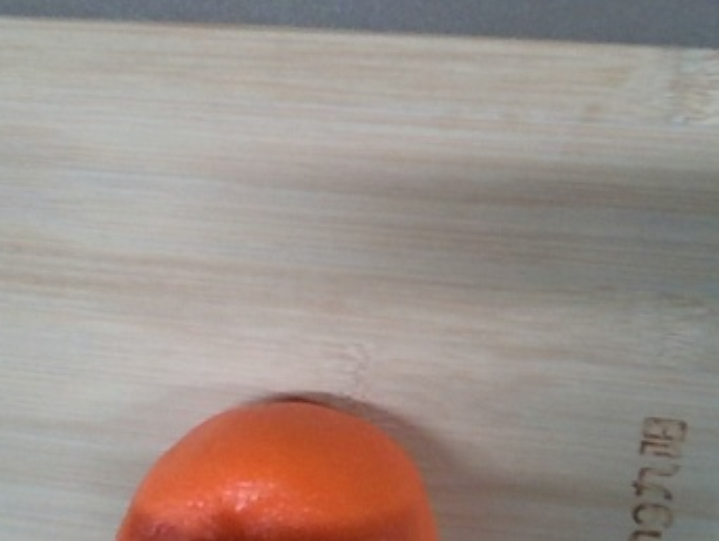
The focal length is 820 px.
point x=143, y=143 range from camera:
20 centimetres.
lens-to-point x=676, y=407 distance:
20 centimetres.
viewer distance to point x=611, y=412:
20 centimetres.
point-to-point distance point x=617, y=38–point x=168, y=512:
15 centimetres.
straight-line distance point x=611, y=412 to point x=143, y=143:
13 centimetres.
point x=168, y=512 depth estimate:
16 centimetres.
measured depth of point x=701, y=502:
20 centimetres.
